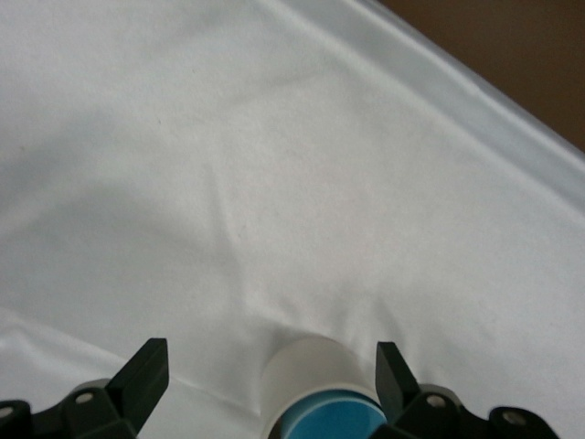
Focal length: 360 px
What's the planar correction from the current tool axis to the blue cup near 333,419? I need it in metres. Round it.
right: 0.03 m, then down: 0.07 m
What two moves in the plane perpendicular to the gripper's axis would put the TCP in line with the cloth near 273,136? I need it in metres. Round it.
left: 0.01 m, then up: 0.12 m
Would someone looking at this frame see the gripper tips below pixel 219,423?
no
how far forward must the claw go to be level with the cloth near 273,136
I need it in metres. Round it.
0.13 m
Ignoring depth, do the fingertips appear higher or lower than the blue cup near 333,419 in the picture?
higher
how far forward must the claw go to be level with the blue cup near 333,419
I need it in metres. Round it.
0.06 m
